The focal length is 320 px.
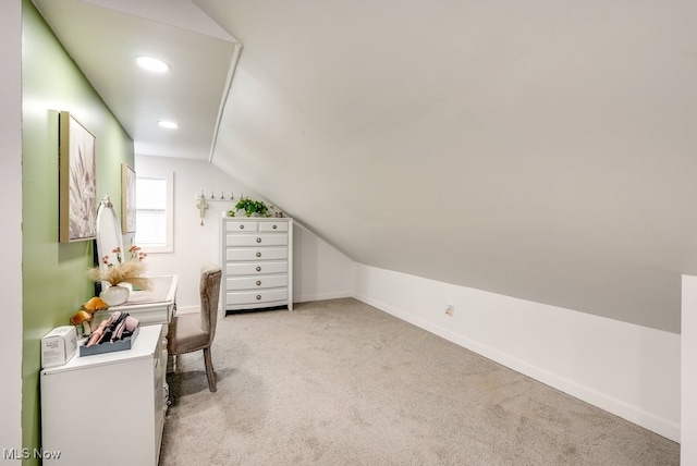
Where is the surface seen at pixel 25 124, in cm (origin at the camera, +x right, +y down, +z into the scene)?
(-127, -43, 126)

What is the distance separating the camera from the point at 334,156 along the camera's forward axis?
219cm

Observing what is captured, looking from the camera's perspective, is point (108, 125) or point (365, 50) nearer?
point (365, 50)

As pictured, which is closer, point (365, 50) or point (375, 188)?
point (365, 50)

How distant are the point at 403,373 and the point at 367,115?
2.12 metres

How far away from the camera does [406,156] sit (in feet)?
5.71

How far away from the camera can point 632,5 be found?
2.35 ft

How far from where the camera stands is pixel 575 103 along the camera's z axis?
100cm

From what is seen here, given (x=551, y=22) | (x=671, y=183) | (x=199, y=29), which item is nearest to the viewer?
(x=551, y=22)

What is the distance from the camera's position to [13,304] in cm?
121

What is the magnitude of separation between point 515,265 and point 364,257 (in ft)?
8.65

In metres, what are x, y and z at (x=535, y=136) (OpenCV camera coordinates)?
(0.70, -0.36, 1.19)

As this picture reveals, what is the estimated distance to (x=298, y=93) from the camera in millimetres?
1716

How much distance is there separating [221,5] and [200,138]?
2.28 metres

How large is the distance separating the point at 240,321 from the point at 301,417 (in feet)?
7.60

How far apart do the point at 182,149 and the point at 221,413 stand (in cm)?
308

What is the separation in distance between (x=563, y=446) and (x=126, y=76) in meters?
3.36

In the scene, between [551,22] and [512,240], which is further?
[512,240]

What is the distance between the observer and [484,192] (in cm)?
167

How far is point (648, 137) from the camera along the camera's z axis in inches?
38.5

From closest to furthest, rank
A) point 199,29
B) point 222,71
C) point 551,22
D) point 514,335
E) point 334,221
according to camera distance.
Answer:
point 551,22 → point 199,29 → point 222,71 → point 514,335 → point 334,221

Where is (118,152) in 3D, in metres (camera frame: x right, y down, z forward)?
(-2.01, -0.70, 2.78)

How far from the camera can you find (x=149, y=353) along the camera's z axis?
1558 millimetres
